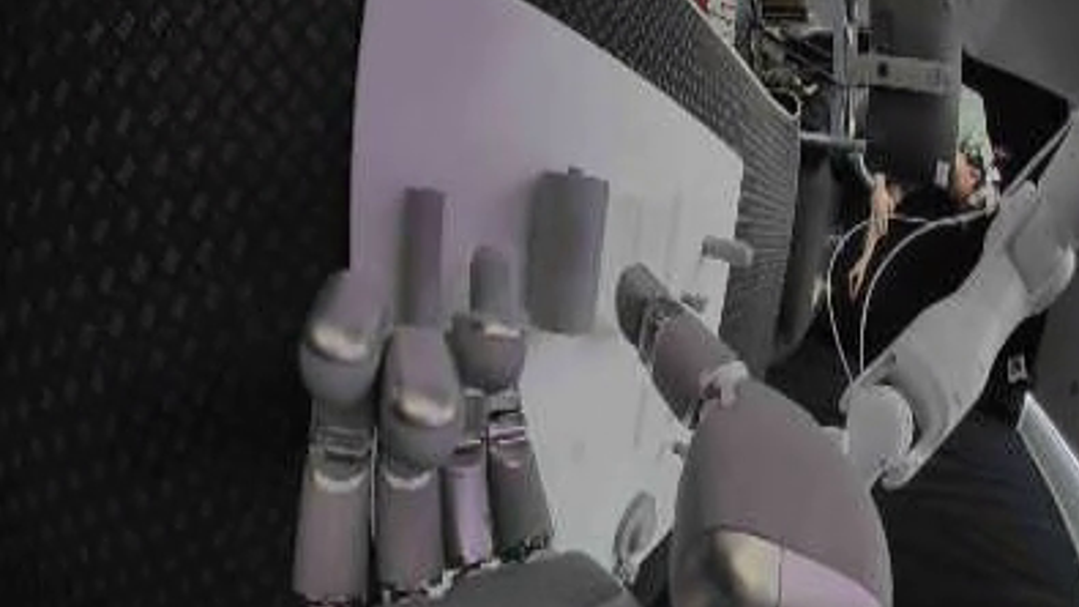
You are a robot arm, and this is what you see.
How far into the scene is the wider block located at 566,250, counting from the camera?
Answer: 16.7 centimeters
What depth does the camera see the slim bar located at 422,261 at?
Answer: 12.7 centimeters
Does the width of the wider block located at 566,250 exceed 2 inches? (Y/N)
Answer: N
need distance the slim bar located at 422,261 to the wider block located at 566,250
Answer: 6.7 centimeters
